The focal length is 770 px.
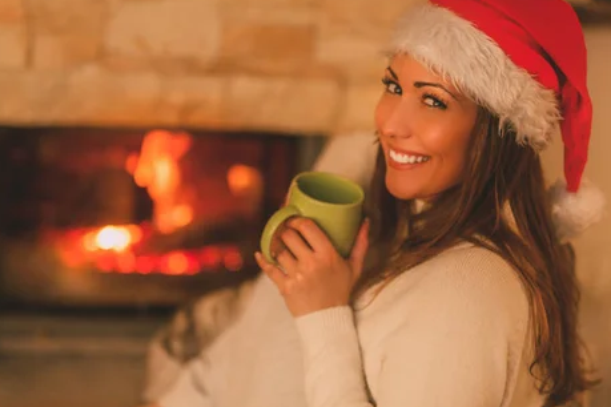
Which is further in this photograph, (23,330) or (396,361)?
(23,330)

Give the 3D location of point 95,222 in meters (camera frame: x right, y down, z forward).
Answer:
(-0.57, 0.05, 2.09)

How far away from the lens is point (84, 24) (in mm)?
1660

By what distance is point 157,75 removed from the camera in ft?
5.60

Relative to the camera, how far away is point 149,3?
1.66 meters

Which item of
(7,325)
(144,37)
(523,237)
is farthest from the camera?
(7,325)

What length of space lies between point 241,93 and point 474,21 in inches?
30.7

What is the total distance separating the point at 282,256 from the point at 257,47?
2.49 feet

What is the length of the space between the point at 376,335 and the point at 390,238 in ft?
1.00

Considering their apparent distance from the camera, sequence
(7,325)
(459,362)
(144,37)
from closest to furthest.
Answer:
1. (459,362)
2. (144,37)
3. (7,325)

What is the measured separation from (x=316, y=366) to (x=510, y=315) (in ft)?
0.88

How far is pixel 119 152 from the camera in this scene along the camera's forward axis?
2.04 meters

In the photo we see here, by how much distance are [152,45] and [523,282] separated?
3.29ft

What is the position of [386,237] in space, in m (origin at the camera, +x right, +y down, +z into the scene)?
(0.14, 0.06, 1.36)

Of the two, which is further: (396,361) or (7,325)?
(7,325)

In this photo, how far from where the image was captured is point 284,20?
5.57 ft

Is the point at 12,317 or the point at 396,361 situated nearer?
the point at 396,361

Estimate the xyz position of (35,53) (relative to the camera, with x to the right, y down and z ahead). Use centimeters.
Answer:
(-58, -32, 167)

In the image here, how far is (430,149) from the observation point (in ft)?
3.52

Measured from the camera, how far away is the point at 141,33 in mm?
1676

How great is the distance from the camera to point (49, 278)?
6.94 ft

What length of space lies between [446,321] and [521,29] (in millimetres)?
398

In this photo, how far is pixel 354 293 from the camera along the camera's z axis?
3.81ft
